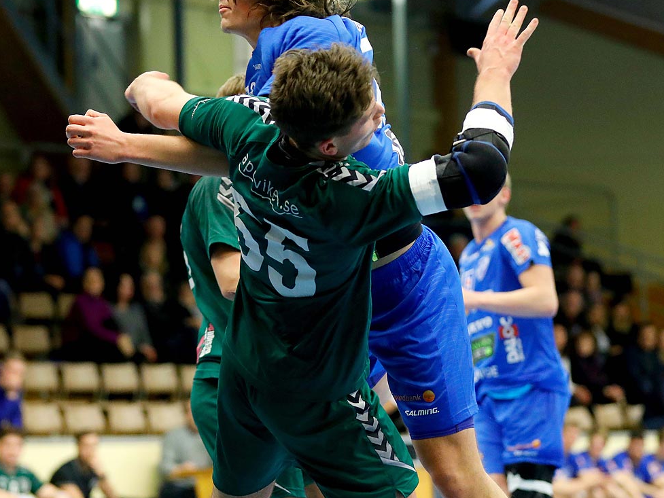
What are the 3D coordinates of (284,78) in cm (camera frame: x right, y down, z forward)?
(-12, -42, 353)

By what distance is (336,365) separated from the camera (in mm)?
3733

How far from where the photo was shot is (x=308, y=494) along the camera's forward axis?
474 cm

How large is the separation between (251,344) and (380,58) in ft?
61.6

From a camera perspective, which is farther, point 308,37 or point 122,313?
point 122,313

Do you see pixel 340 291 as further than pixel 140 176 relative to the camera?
No

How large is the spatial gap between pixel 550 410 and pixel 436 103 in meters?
19.5

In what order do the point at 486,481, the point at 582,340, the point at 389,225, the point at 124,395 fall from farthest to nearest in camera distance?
the point at 582,340 → the point at 124,395 → the point at 486,481 → the point at 389,225

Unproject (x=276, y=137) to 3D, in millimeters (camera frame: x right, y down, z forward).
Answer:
(-139, -282, 3659)

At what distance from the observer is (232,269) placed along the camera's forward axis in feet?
14.2

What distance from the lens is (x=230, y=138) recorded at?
3753 mm

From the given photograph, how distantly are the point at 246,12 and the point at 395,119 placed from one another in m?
15.9

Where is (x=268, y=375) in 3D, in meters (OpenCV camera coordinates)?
(-0.16, 0.33, 3.73)

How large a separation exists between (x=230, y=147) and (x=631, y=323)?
60.0 feet

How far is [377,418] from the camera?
3867mm

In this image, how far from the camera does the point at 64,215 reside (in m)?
17.1

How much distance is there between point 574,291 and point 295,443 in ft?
55.0

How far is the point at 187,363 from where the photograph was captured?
15523 millimetres

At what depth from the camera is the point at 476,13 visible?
74.5 feet

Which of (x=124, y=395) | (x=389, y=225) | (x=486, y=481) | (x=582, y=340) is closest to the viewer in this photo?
(x=389, y=225)

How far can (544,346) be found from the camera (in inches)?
271

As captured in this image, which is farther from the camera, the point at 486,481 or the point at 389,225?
the point at 486,481

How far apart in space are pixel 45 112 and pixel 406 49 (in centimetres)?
505
